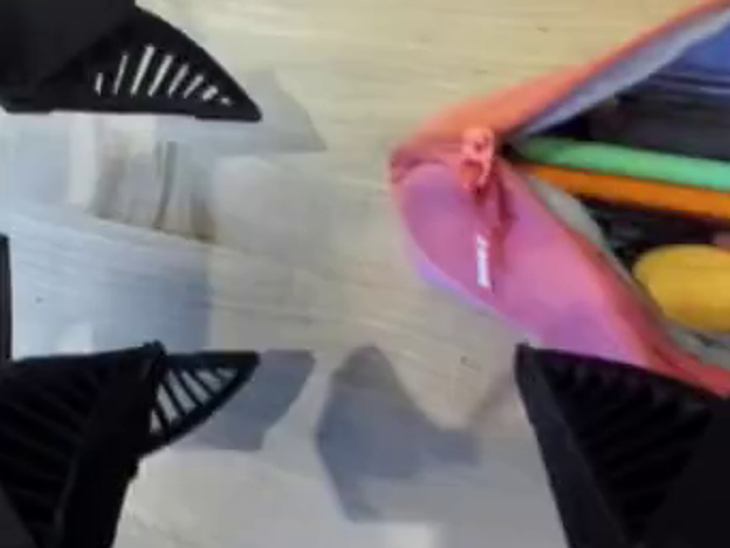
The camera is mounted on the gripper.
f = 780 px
I'm trying to figure out how much farther back the spot at pixel x=394, y=46 is than the spot at pixel x=157, y=58. Any idea? 0.074 meters
Camera-to-seemingly unzipped bag @ x=709, y=219 range? 0.285 meters
Is the spot at pixel x=502, y=300 in excess of 0.6 meters from the lens? Write 1 for yes and 0 for no. 0
Which one is closer to the lens, the spot at pixel x=264, y=399 or the spot at pixel x=651, y=272, in this image? The spot at pixel x=651, y=272
What is the depth value of the spot at pixel x=285, y=465? 0.356 meters
Give the depth of the spot at pixel x=356, y=527 relative to the camera. 0.343 meters
